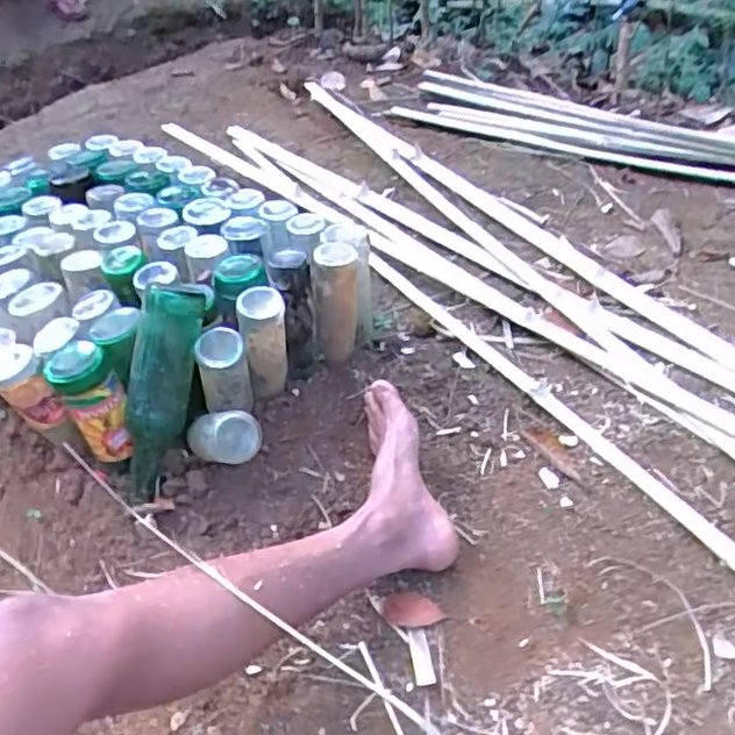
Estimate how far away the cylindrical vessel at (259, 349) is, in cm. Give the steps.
Edges: (260, 285), (265, 398)
True size: about 15.0 cm
Apparent size = sqrt((265 - 260)^2 + (398 - 285)^2) = 113 px
Focal length: about 690 px
Distance from the camera = focal length * true size / apparent size = 690 * 15.0 / 113 = 91.6 cm
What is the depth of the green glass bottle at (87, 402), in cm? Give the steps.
Edges: (62, 348), (130, 458)
True size: about 15.7 cm
Apparent size = sqrt((130 - 62)^2 + (458 - 348)^2) = 129 px
Distance from the camera = focal length * true size / apparent size = 690 * 15.7 / 129 = 84.0 cm
